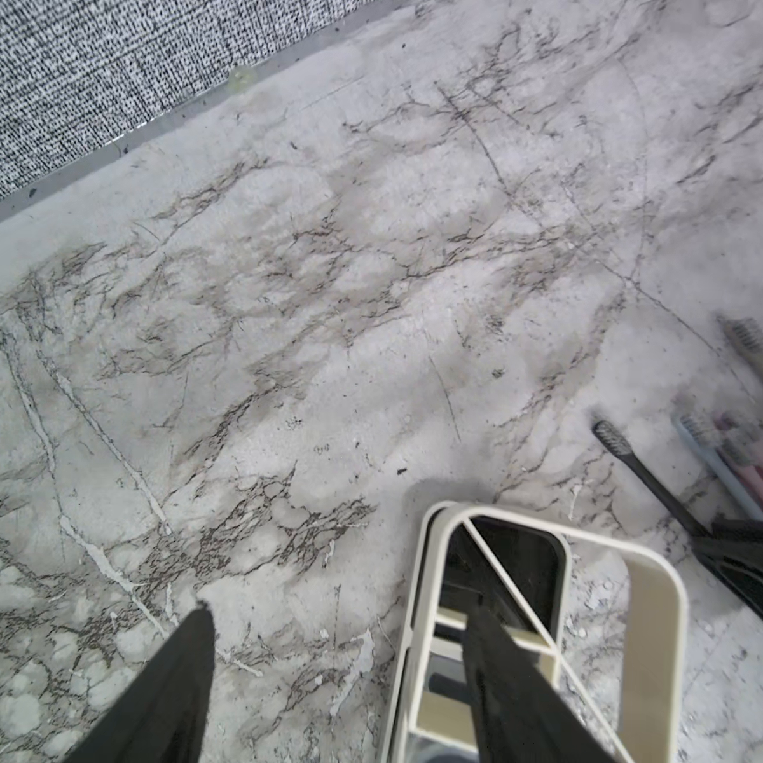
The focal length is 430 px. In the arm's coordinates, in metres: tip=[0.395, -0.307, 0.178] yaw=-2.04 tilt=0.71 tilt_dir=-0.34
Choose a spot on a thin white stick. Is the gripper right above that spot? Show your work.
Thin white stick: at (508, 581)
Going straight down, the gripper lands at: (361, 547)
Error right in the image ≈ 0.081 m
Error up in the image ≈ -0.015 m
Image right, in the arm's axes = (cos(yaw), sin(yaw)) = (cos(-2.04), sin(-2.04)) = (-0.452, -0.892)
Image up, in the arm's axes = (-sin(yaw), cos(yaw)) = (0.892, -0.452)
Move = error right * image right + error up * image up = 0.081 * (-0.452, -0.892) + (-0.015) * (0.892, -0.452) = (-0.050, -0.065) m
Goal = tip + move = (0.395, -0.307) + (-0.050, -0.065) = (0.345, -0.372) m
Distance to move = sqrt((-0.050)^2 + (-0.065)^2) = 0.082 m
Lined up (within 0.02 m)? 0.082 >= 0.02, so no
